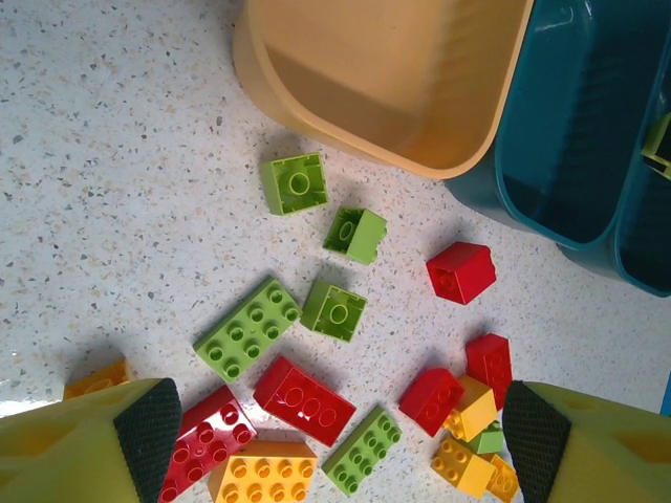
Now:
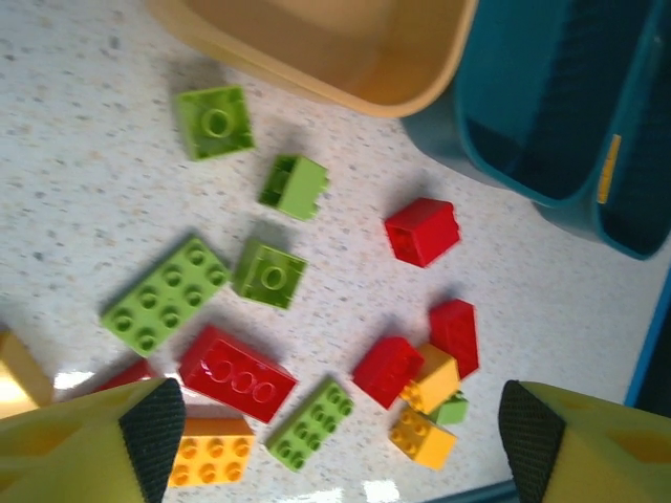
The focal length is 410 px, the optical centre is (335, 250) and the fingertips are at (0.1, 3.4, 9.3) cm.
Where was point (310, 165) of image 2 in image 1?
[372, 216]
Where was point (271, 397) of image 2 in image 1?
[333, 422]
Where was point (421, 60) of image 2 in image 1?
[464, 130]
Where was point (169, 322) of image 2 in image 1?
[251, 352]
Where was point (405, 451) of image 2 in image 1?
[447, 478]
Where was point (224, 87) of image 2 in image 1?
[306, 154]
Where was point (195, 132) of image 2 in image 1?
[280, 191]
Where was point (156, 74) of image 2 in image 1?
[248, 144]
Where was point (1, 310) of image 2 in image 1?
[120, 341]
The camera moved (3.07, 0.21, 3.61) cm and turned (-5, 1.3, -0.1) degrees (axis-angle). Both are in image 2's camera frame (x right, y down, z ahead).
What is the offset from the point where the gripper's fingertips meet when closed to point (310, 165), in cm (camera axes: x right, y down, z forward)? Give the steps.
Match in image 1: (372, 216)
Lens distortion: small
Without the rotation = (372, 216) rotated by (5, -1.3, 0.1) degrees = (363, 180)
Parallax in x = 363 - 310 = 53 px
Pixels from centre = 363 - 335 = 28 px
Depth = (focal length · move right - pixels from centre · move ahead) / parallax = (410 · 3.07 - 28 · 3.61) / 53 = (1258.7 - 101.08) / 53 = 1157.62 / 53 = 21.8 cm
Right of the camera = (x - centre x) · depth / focal length = (310 - 335) · 21.8 / 410 = -1.3 cm
Down from the camera = (y - centre y) · depth / focal length = (165 - 250) · 21.8 / 410 = -4.5 cm
Offset = (right, down, depth) - fingertips = (-1.3, -4.5, 21.8) - (0.1, 3.4, 9.3) = (-1.4, -7.9, 12.5) cm
Is that point where the fingertips would close? no
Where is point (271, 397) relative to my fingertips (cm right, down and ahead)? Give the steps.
Match in image 1: (333, 422)
Lens distortion: small
Without the rotation = (333, 422) rotated by (5, -1.3, 0.1) degrees = (324, 381)
Parallax in x = 324 - 271 = 53 px
Pixels from centre = 324 - 335 = -11 px
Depth = (focal length · move right - pixels from centre · move ahead) / parallax = (410 · 3.07 - (-11) · 3.61) / 53 = (1258.7 - (-39.71)) / 53 = 1298.41 / 53 = 24.5 cm
Right of the camera = (x - centre x) · depth / focal length = (271 - 335) · 24.5 / 410 = -3.8 cm
Down from the camera = (y - centre y) · depth / focal length = (397 - 250) · 24.5 / 410 = 8.8 cm
Offset = (right, down, depth) - fingertips = (-3.8, 8.8, 24.5) - (0.1, 3.4, 9.3) = (-3.9, 5.4, 15.2) cm
Is that point where the fingertips would close? no
